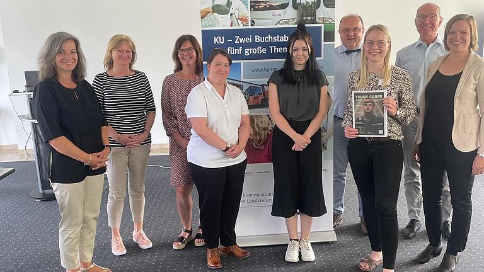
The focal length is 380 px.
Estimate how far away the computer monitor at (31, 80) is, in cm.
423.8
